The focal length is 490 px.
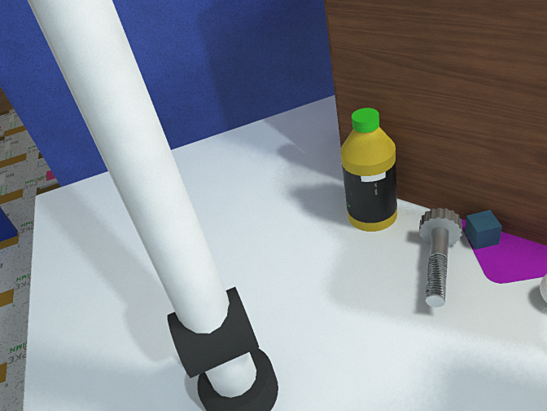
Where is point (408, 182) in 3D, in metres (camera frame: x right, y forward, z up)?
(0.171, 0.617, 0.030)

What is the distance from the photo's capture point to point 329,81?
1.091 meters

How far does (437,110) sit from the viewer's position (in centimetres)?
52.4

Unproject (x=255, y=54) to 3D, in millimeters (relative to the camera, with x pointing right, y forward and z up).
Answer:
(-36, 1000, 306)

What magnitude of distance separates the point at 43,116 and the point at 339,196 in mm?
601

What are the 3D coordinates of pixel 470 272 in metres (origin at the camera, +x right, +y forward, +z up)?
(0.219, 0.536, -0.074)

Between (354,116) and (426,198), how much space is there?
6.12 inches

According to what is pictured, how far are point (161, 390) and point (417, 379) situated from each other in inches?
9.96

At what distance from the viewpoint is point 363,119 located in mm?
533

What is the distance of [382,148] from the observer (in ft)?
1.784

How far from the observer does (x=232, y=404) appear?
43.9 centimetres

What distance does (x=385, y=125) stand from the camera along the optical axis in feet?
1.912

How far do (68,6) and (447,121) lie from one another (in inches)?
15.51

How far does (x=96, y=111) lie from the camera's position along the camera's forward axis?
0.296 meters

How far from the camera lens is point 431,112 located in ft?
1.742

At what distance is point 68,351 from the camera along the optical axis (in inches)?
22.17

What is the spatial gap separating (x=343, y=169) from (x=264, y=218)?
146mm
